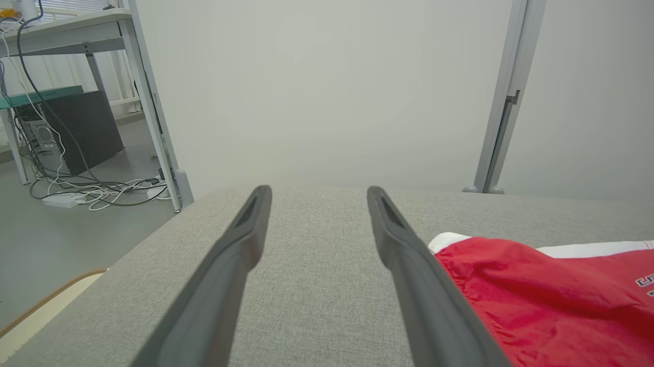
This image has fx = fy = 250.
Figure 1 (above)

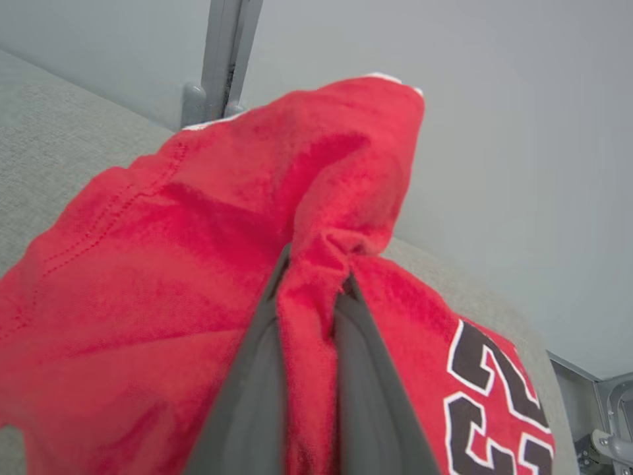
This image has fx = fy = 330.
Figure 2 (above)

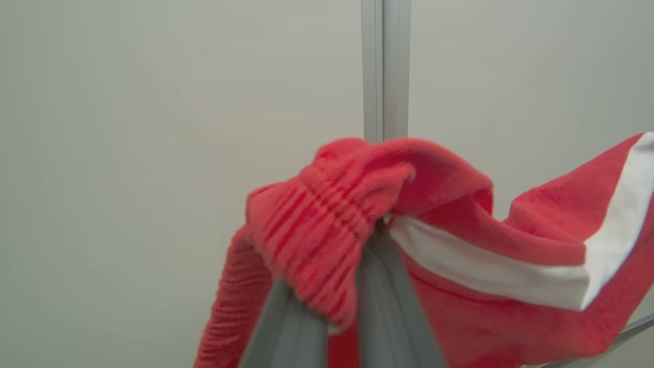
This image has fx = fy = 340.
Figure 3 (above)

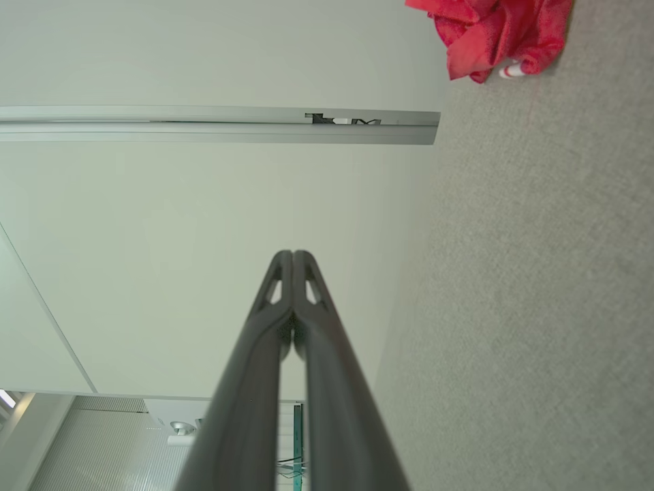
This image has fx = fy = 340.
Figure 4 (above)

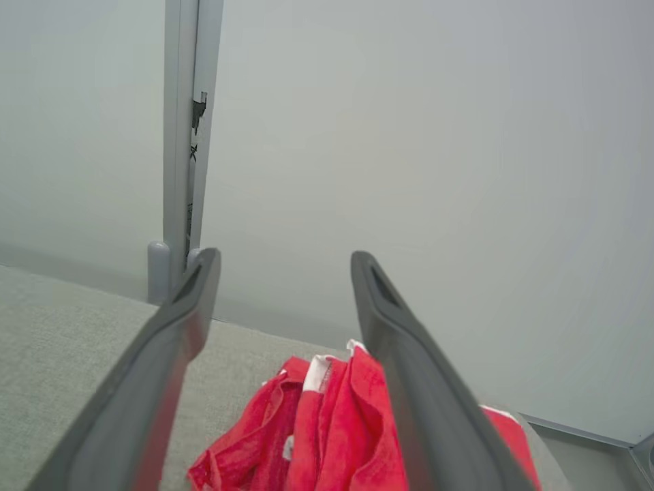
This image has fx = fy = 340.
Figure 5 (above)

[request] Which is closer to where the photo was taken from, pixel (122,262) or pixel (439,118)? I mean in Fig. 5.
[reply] Pixel (439,118)
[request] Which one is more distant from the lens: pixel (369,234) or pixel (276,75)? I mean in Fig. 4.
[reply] Pixel (369,234)
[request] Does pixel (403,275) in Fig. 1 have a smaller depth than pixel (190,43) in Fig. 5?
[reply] Yep
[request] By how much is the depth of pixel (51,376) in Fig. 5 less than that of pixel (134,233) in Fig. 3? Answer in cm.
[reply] 17.4 centimetres
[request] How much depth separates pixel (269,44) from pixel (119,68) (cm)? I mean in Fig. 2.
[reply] Roughly 6.8 centimetres
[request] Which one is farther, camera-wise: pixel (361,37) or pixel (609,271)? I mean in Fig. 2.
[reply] Pixel (609,271)
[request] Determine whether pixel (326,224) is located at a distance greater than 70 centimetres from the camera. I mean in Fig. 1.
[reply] Nope
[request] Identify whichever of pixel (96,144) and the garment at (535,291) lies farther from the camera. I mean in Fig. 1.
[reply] Pixel (96,144)
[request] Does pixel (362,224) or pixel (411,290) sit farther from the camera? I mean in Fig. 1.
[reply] Pixel (362,224)
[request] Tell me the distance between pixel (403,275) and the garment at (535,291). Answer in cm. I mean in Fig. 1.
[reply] Roughly 22.5 centimetres
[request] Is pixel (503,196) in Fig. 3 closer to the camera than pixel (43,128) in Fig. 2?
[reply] Nope
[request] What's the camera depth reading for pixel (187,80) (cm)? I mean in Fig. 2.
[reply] Roughly 48.2 centimetres
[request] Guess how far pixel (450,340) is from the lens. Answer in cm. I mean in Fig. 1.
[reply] Roughly 5.3 centimetres
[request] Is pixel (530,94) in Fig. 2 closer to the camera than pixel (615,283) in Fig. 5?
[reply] Yep
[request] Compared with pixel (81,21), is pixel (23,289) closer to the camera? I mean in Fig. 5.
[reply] Yep
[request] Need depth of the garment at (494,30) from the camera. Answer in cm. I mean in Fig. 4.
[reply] Roughly 18.2 centimetres
